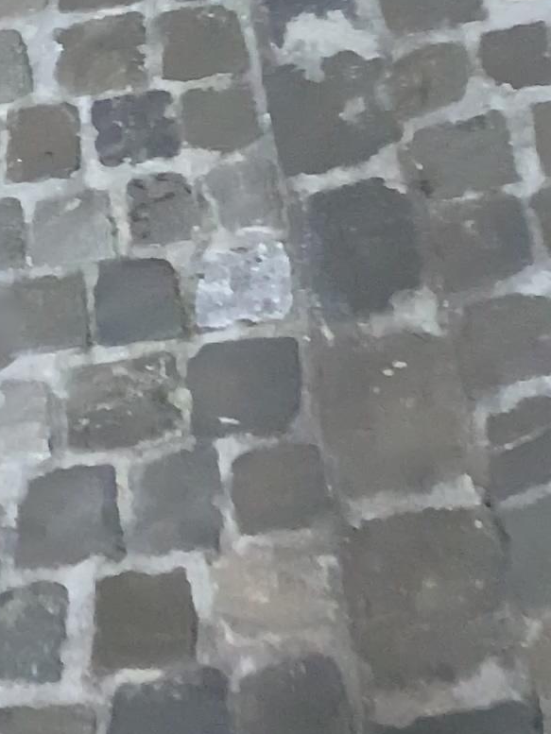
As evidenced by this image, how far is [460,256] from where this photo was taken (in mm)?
1361

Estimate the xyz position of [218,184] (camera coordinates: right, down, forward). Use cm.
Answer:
(-6, -18, 145)

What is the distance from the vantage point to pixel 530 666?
1.17m

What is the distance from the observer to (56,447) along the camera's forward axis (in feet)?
4.38

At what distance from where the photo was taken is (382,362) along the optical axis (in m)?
1.33

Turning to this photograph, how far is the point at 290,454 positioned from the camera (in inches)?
51.1

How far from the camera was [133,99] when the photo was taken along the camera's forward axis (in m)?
1.51

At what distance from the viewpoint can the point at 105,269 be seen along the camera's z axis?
55.8 inches

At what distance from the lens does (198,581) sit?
49.3 inches

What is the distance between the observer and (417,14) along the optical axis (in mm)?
1504
